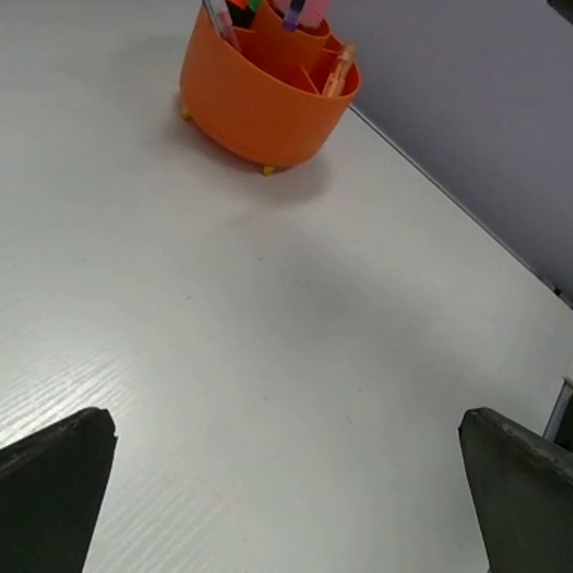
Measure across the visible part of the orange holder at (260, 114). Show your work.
Real size ≈ 13.9 cm
Edge pixels: (189, 42), (339, 119)
Apparent size = √((339 - 189)² + (119 - 42)²) = 169 px
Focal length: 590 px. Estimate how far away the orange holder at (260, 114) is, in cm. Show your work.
Distance from the camera = focal length × real size / apparent size = 590 × 13.9 / 169 = 48.5 cm
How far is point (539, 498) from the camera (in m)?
0.105
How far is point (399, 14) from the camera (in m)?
0.676
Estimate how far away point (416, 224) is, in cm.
61.8
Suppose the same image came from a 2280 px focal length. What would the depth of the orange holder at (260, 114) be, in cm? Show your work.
Distance from the camera = focal length × real size / apparent size = 2280 × 13.9 / 169 = 187.5 cm
